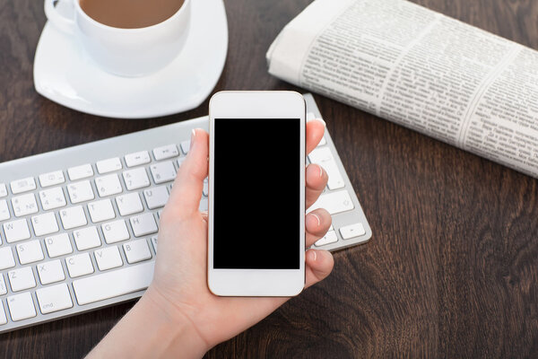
How far is the keyboard key located at (113, 283) from where the picture was taken (meters)? Tell me briefly. Answer: It's about 0.546 metres away.
Now find how far the point at (452, 264) is from the white smartphone located at (255, 194). In meters, please. Tell me briefly. Answer: approx 0.151 metres
Is the white smartphone located at (255, 194) less than 0.2 metres out from the lens? Return a boolean. Answer: false
0.24 metres — is the point at (69, 167) closer than that to the camera? Return a boolean. Answer: false
how far away is the point at (452, 264) from the camera in this shot
In meters, please. Tell me briefly. Answer: I'd say 0.574 metres.
Find the distance between the point at (247, 143) and the camera. In meters, please. Tell me briefly. Answer: The camera is 0.535 metres from the point at (247, 143).
